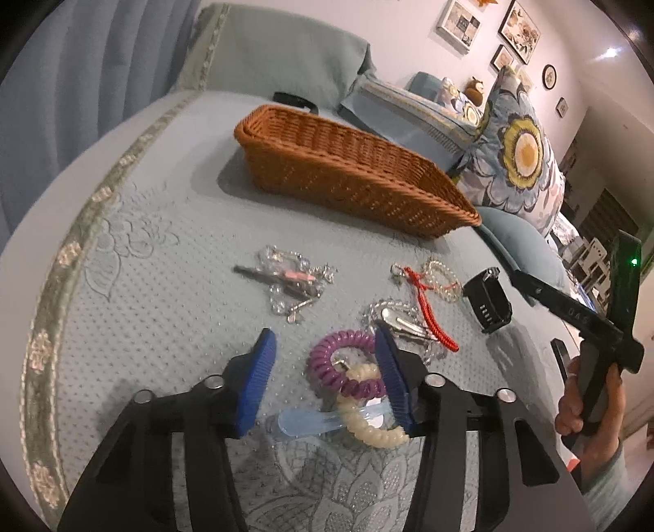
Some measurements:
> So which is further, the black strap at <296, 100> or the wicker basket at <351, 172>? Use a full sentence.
Of the black strap at <296, 100> and the wicker basket at <351, 172>, the one sitting further away is the black strap.
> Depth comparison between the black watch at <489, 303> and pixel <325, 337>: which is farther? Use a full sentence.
Seen from the camera, of the black watch at <489, 303> and pixel <325, 337> the further one is the black watch at <489, 303>.
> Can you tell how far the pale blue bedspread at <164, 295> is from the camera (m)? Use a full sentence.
As far as I can tell, the pale blue bedspread at <164, 295> is 0.133 m from the camera.
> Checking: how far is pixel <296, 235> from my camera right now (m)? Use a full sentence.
Pixel <296, 235> lies at roughly 0.217 m from the camera.
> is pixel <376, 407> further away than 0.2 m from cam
nope
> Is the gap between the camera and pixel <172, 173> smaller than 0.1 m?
nope
